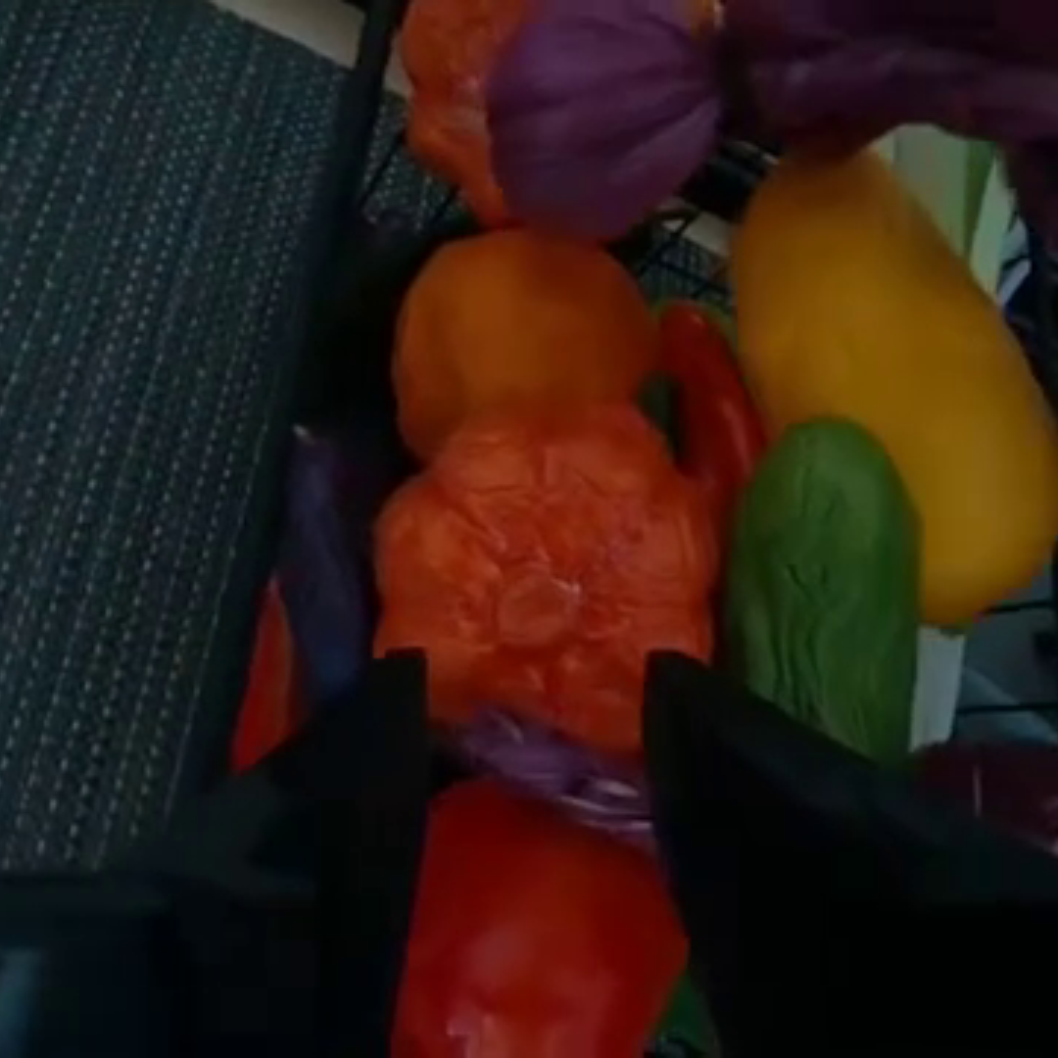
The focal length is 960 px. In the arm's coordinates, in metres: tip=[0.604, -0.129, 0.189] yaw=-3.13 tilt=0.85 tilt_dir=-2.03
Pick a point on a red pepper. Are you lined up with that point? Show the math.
Red pepper: pixel (530, 941)
Spot straight below the gripper: (202, 829)
Error right in the picture ≈ 0.031 m
Error up in the picture ≈ -0.026 m
Picture right, in the arm's axes = (cos(yaw), sin(yaw)) = (cos(-3.13), sin(-3.13)) = (-1.000, -0.012)
Picture up, in the arm's axes = (-sin(yaw), cos(yaw)) = (0.012, -1.000)
Move = error right · picture right + error up · picture up = 0.031 · (-1.000, -0.012) + (-0.026) · (0.012, -1.000) = (-0.031, 0.026) m
Target = tip + move = (0.604, -0.129) + (-0.031, 0.026) = (0.573, -0.103) m
Length of the move = √((-0.031)² + 0.026²) = 0.040 m
Lined up (within 0.02 m)? 0.040 ≥ 0.02, so no
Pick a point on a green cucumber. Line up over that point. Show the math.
Green cucumber: pixel (824, 589)
Spot straight below the gripper: (202, 829)
Error right in the picture ≈ 0.076 m
Error up in the picture ≈ 0.033 m
Picture right, in the arm's axes = (cos(yaw), sin(yaw)) = (cos(-3.13), sin(-3.13)) = (-1.000, -0.012)
Picture up, in the arm's axes = (-sin(yaw), cos(yaw)) = (0.012, -1.000)
Move = error right · picture right + error up · picture up = 0.076 · (-1.000, -0.012) + 0.033 · (0.012, -1.000) = (-0.076, -0.034) m
Target = tip + move = (0.604, -0.129) + (-0.076, -0.034) = (0.528, -0.163) m
Length of the move = √((-0.076)² + (-0.034)²) = 0.083 m
Lined up to begin with (within 0.02 m)? 0.083 ≥ 0.02, so no
